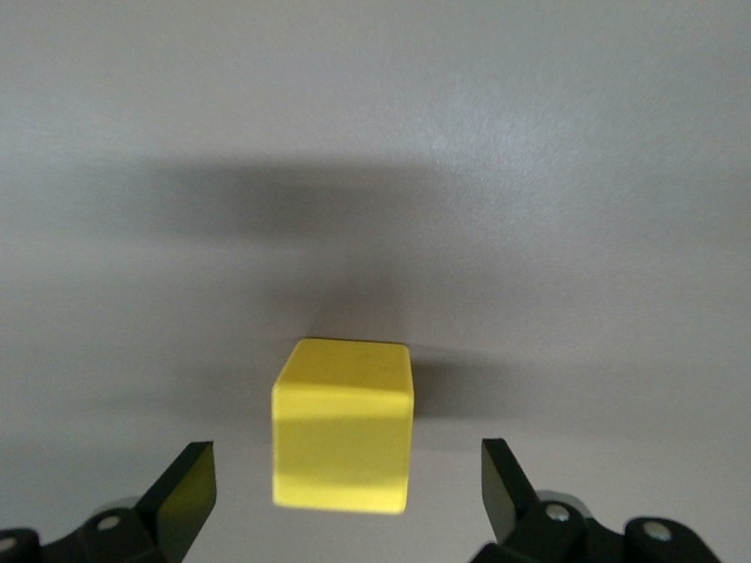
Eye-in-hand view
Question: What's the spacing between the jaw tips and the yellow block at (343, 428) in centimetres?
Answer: 0.7 cm

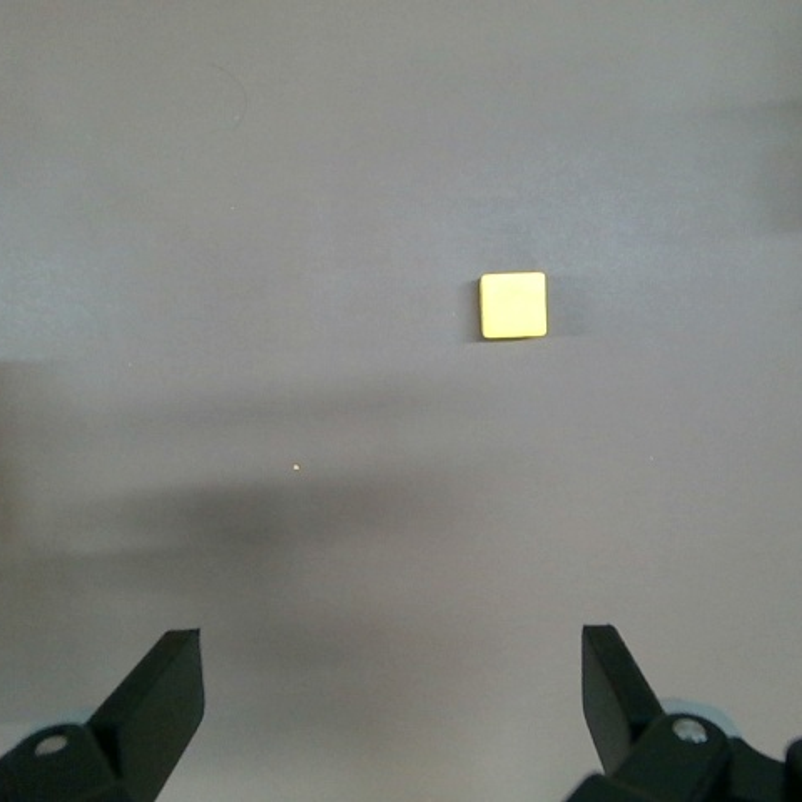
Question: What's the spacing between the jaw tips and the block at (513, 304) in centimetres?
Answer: 37.2 cm

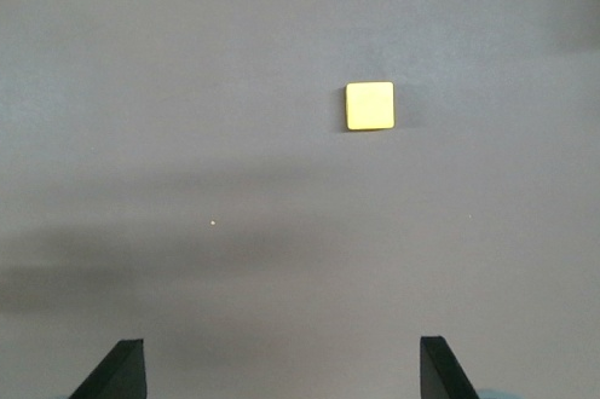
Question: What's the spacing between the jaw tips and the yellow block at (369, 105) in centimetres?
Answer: 37.1 cm

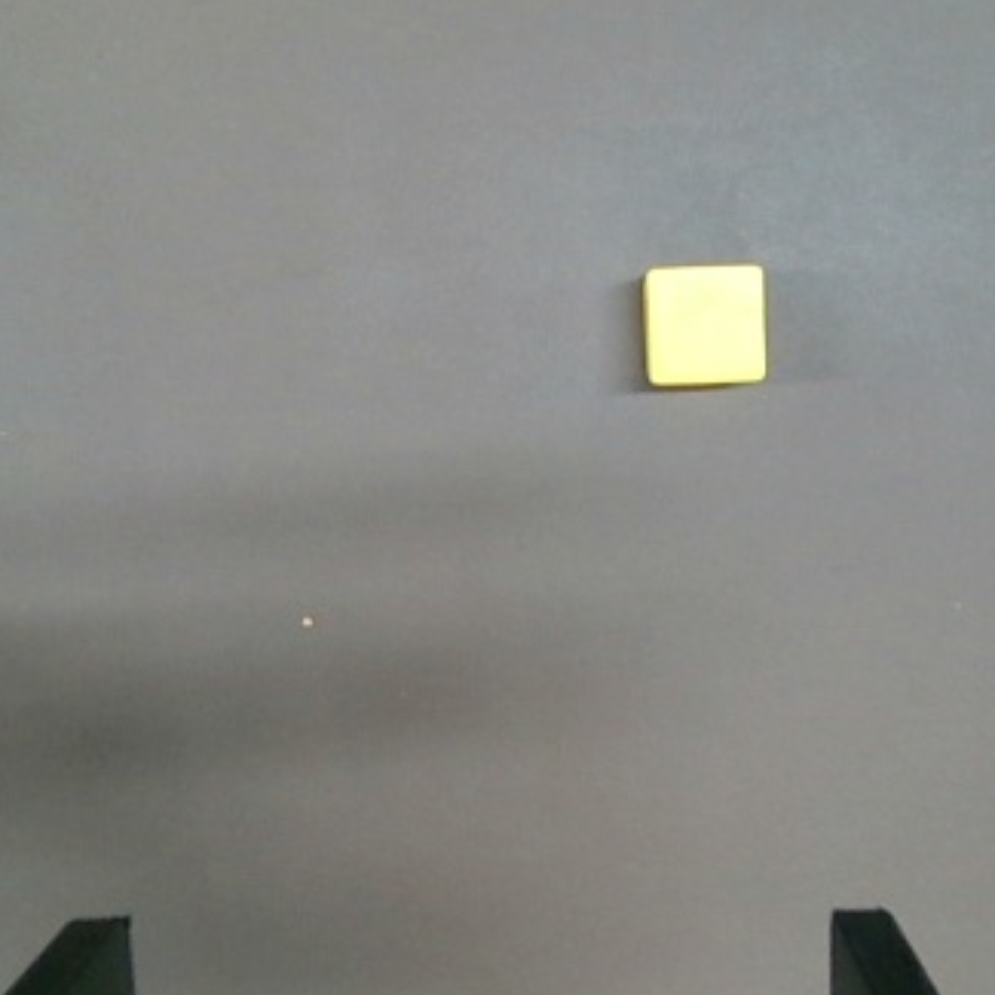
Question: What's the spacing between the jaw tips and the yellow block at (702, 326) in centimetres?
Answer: 37.2 cm

